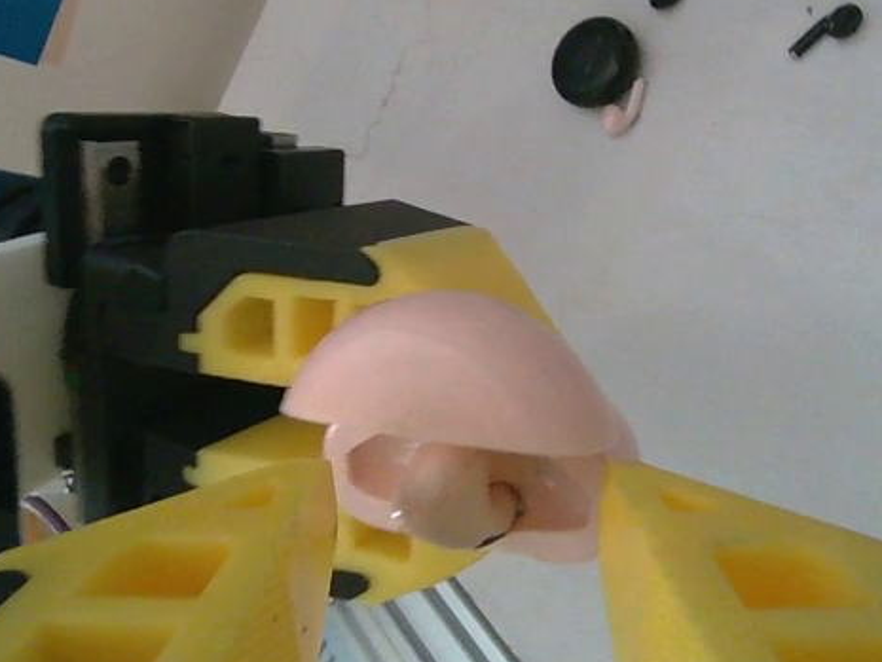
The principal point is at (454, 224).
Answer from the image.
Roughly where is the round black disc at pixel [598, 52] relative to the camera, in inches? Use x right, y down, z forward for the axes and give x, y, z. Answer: 2.9, -3.5, 15.2
